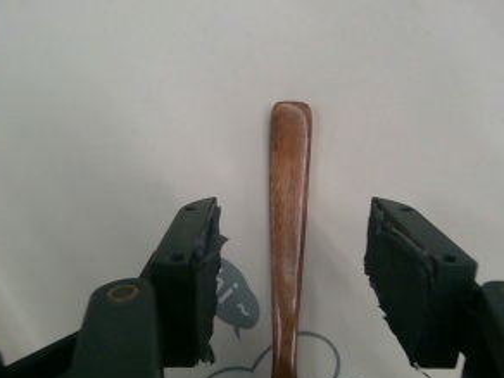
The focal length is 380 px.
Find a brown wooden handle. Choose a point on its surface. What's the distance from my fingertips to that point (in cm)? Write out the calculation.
Where the fingertips would meet: pixel (291, 228), depth: about 11.2 cm
Brown wooden handle: pixel (290, 113), depth: about 15.0 cm
Ahead = object depth - fingertip depth = 15.0 - 11.2 = 3.8 cm
Right of the fingertips: about 0.3 cm
Down from the fingertips: about -4.4 cm
Straight-line distance = sqrt(ahead^2 + right^2 + down^2) = sqrt(3.8^2 + 0.3^2 + (-4.4)^2) = 5.8 cm
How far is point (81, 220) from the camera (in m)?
0.156
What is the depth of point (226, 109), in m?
0.155
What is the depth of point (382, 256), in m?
0.093
